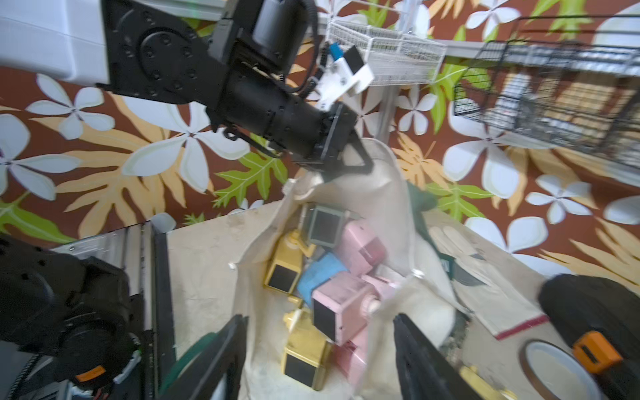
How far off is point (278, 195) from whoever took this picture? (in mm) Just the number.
711
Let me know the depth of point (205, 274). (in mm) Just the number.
438
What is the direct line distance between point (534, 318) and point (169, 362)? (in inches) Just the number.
24
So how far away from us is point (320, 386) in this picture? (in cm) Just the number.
29
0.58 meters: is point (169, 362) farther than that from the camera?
no
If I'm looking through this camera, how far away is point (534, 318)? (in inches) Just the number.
16
